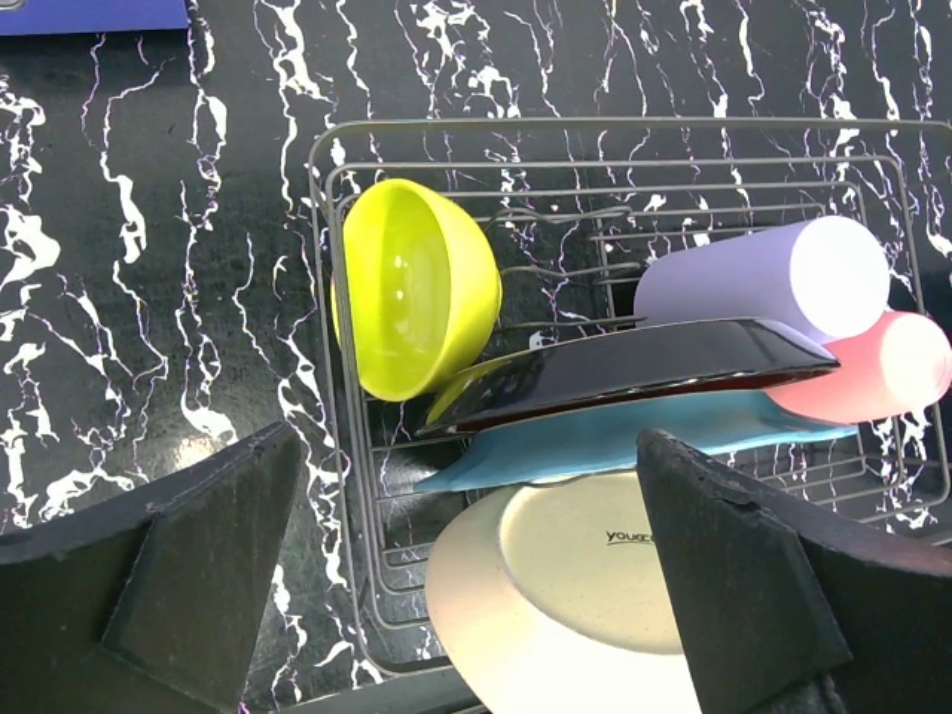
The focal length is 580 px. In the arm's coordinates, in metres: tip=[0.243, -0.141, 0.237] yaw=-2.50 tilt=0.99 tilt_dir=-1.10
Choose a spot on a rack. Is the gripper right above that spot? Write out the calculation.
Rack: pixel (580, 200)
Going straight down, the gripper lands at: (380, 428)
Gap right in the image ≈ 0.137 m
Gap up in the image ≈ 0.165 m
Image right, in the arm's axes = (cos(yaw), sin(yaw)) = (cos(-2.50), sin(-2.50)) = (-0.801, -0.598)
Image up, in the arm's axes = (-sin(yaw), cos(yaw)) = (0.598, -0.801)
Move = gap right · image right + gap up · image up = 0.137 · (-0.801, -0.598) + 0.165 · (0.598, -0.801) = (-0.011, -0.214) m
Target = tip + move = (0.243, -0.141) + (-0.011, -0.214) = (0.232, -0.355) m
Length of the move = √((-0.011)² + (-0.214)²) = 0.214 m
Lined up (within 0.02 m)? 0.214 ≥ 0.02, so no
